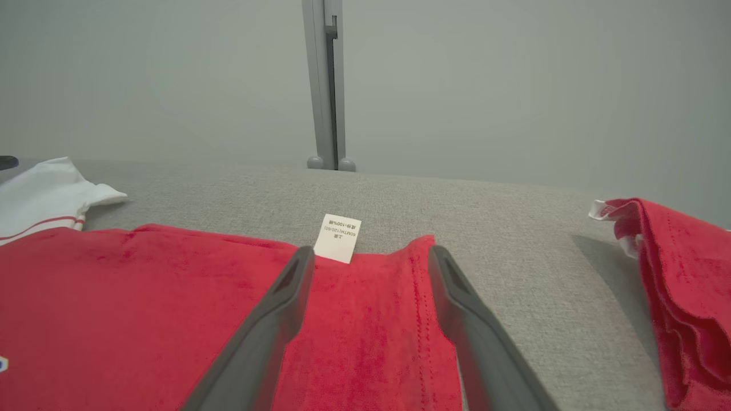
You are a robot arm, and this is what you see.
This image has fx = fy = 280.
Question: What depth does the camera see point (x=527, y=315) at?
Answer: Roughly 16.1 cm.

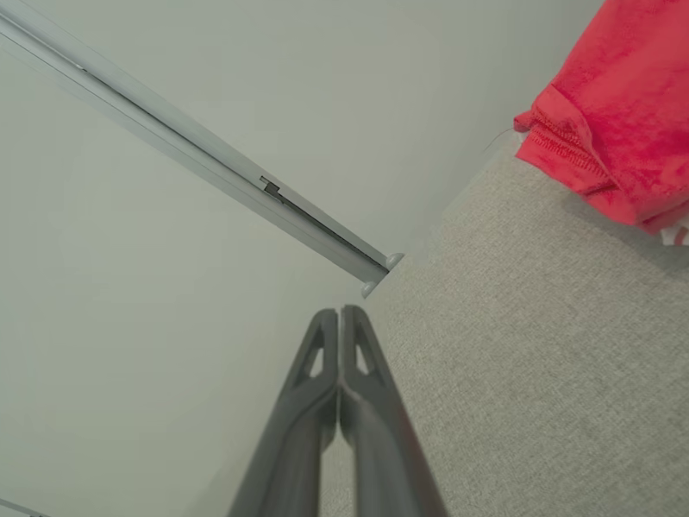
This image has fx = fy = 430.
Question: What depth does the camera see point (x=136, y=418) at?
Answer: Roughly 86.0 cm.

